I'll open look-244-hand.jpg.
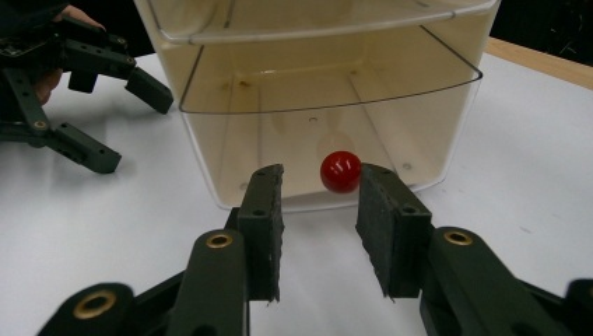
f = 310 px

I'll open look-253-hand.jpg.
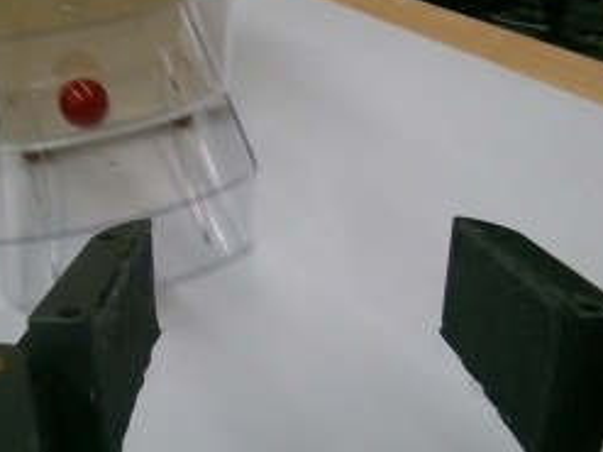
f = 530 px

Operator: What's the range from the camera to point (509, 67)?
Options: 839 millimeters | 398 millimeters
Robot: 398 millimeters
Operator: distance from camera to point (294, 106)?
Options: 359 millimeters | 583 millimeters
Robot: 359 millimeters
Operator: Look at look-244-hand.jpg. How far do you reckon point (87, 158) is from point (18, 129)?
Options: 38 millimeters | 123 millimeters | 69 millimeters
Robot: 38 millimeters
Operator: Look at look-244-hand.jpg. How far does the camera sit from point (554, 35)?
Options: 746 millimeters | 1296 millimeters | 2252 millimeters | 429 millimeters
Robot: 1296 millimeters
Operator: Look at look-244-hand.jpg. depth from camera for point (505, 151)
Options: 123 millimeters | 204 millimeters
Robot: 204 millimeters
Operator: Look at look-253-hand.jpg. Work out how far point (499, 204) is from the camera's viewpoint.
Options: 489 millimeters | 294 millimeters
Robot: 294 millimeters
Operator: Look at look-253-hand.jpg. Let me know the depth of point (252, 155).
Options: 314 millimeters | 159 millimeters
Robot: 314 millimeters
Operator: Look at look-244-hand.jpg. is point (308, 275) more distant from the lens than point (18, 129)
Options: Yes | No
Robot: No
